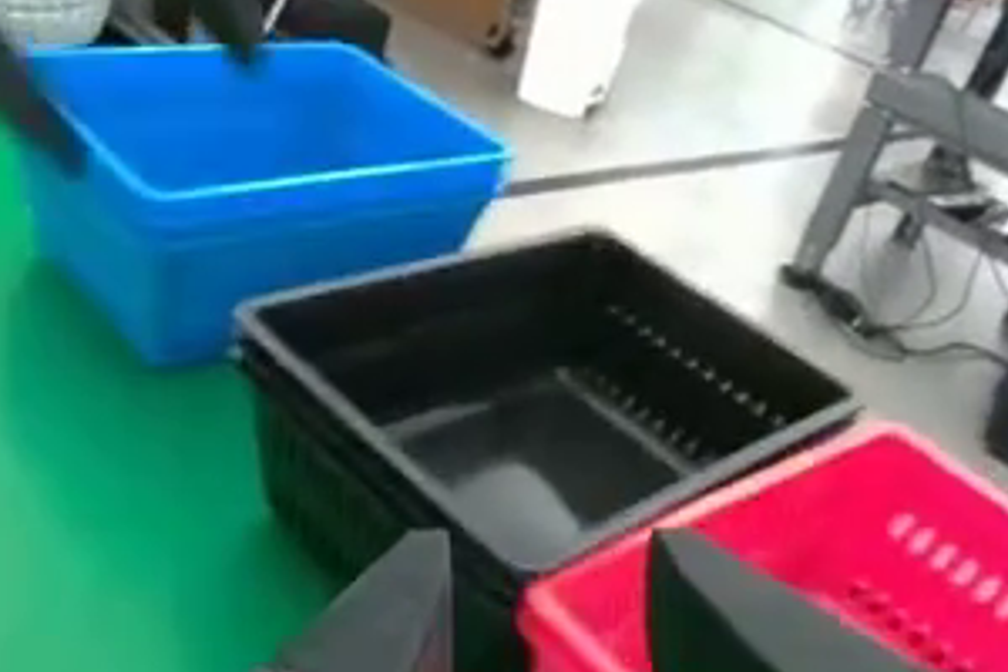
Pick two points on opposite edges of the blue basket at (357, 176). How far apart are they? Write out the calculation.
Real size: about 15.6 cm
Edges: (35, 208), (489, 200)
Apparent size = sqrt((489 - 35)^2 + (208 - 200)^2) = 454 px
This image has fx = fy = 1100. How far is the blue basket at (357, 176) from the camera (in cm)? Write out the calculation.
Distance = focal length * real size / apparent size = 1100 * 15.6 / 454 = 37.8 cm
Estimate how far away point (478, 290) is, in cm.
36.1
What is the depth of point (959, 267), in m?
2.805
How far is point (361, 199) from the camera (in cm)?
35.5
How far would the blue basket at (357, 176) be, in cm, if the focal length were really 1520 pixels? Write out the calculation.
Distance = focal length * real size / apparent size = 1520 * 15.6 / 454 = 52.2 cm
